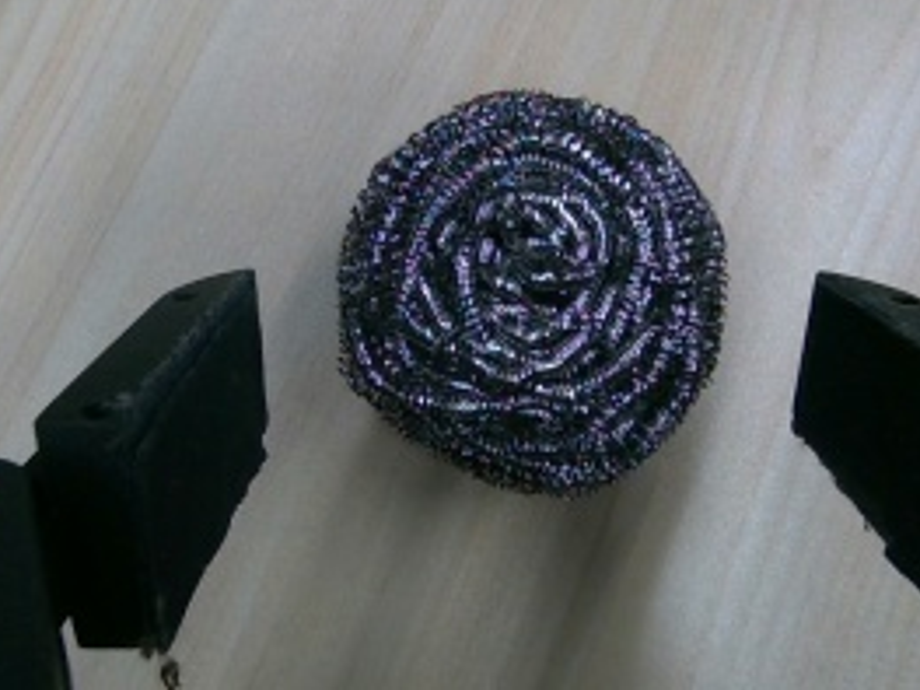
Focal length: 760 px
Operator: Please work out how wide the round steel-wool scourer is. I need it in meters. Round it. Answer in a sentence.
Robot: The round steel-wool scourer is roughly 0.05 metres across.
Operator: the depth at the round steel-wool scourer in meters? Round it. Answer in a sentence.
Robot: Along the camera's viewing axis, the round steel-wool scourer is 0.10 metres out.
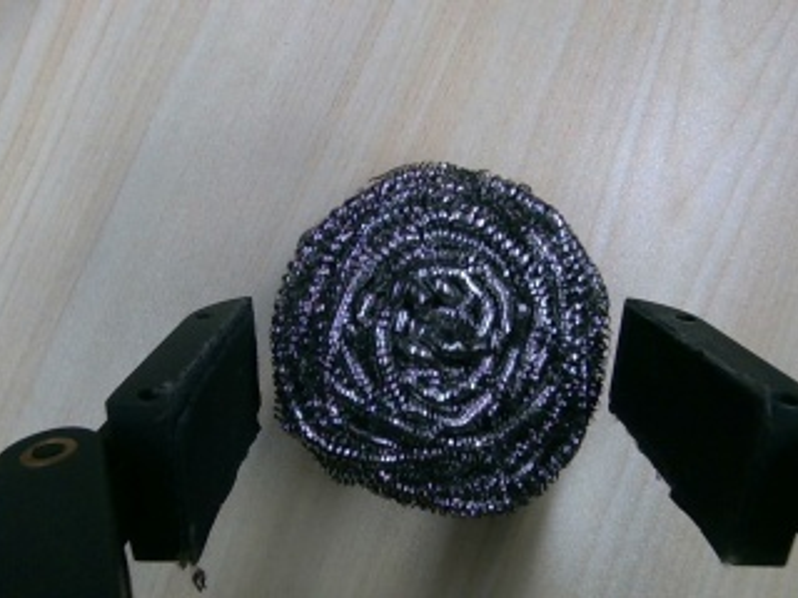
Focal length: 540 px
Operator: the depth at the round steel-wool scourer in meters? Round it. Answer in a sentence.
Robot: Along the camera's viewing axis, the round steel-wool scourer is 0.08 metres out.
